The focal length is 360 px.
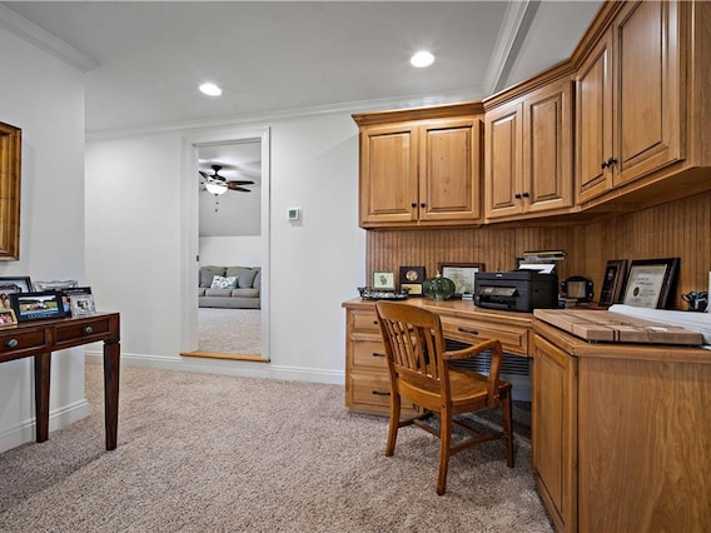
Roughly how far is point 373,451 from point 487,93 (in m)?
2.69

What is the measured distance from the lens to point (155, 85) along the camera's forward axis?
2880 mm

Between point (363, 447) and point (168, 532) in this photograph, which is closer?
point (168, 532)

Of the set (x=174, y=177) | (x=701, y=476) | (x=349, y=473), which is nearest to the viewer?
(x=701, y=476)

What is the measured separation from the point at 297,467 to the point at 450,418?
84 centimetres

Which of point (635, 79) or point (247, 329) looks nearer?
point (635, 79)

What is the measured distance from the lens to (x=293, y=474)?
183cm

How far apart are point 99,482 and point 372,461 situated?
4.42 ft

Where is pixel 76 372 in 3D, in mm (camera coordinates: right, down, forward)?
(-1926, 731, 2484)

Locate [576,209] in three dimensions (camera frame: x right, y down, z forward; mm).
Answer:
(1215, -313, 2018)

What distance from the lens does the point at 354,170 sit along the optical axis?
10.6 ft

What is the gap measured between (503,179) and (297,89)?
1769 millimetres

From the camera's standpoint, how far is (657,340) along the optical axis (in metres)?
1.14

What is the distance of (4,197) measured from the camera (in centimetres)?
205

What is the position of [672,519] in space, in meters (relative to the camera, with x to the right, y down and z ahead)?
(0.97, 0.77, 1.12)

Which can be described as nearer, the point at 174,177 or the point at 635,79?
the point at 635,79

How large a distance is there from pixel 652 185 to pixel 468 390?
1.18m

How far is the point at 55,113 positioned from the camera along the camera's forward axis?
92.3 inches

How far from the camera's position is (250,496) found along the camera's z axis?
1658 mm

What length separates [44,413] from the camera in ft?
7.10

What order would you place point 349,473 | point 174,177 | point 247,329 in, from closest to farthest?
1. point 349,473
2. point 174,177
3. point 247,329

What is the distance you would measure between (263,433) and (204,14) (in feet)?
8.23

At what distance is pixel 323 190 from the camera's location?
10.8ft
